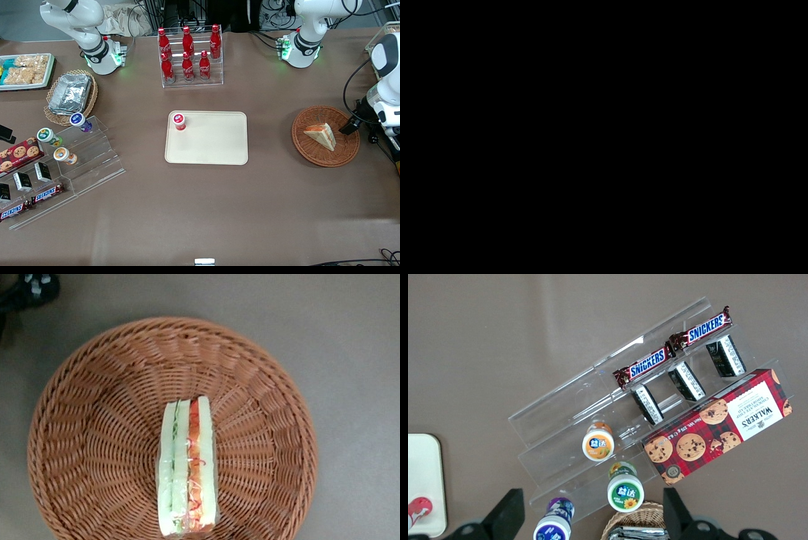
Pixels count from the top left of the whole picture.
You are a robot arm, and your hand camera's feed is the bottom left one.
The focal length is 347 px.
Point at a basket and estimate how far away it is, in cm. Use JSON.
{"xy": [82, 493], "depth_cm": 39.1}
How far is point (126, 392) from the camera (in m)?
0.378
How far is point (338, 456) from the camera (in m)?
0.407
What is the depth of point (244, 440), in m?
0.390
